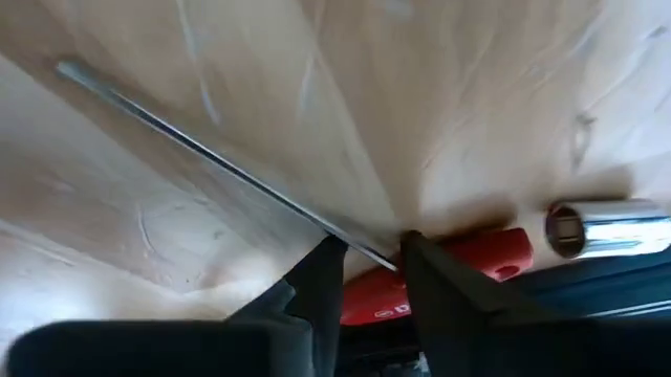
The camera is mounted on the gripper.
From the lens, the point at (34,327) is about eleven centimetres away.
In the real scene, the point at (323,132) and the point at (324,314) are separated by four centimetres, point to point.
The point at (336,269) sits eight centimetres from the camera.
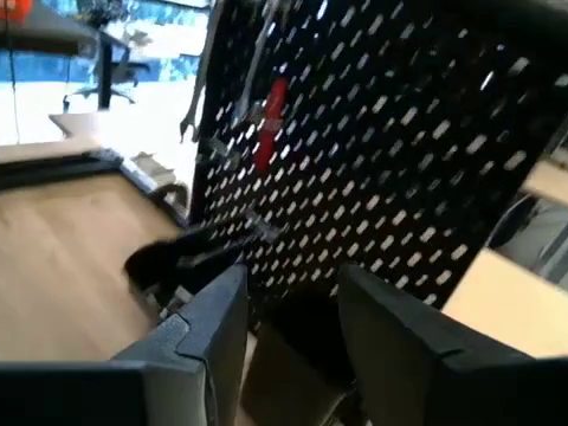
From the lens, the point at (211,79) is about forty-one centimetres away.
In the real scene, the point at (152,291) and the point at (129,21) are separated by two hundred fifteen centimetres, point to point.
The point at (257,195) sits forty-two centimetres from the camera.
